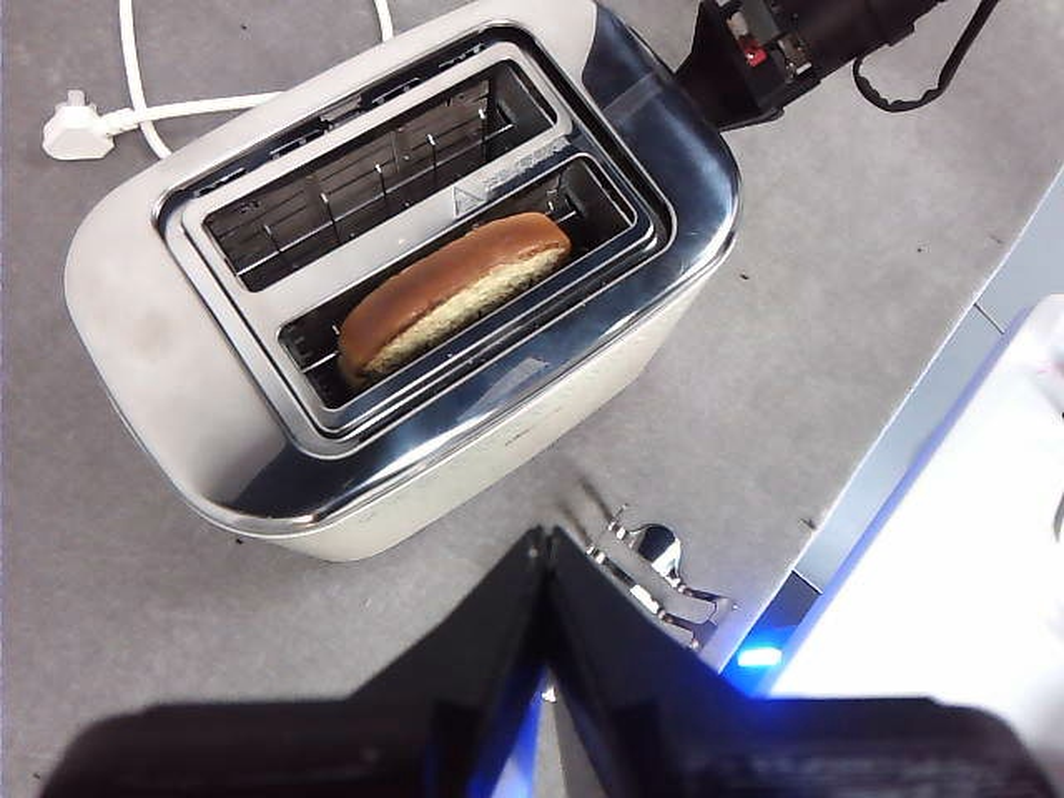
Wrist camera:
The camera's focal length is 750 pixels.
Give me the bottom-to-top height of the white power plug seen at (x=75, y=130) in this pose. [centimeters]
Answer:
2.6 cm
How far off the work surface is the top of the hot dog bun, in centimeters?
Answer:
20.1 cm
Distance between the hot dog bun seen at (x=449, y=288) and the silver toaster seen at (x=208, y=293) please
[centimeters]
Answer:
8.6 cm
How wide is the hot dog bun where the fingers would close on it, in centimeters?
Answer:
2.8 cm
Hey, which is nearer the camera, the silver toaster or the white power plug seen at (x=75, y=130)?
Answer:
The silver toaster
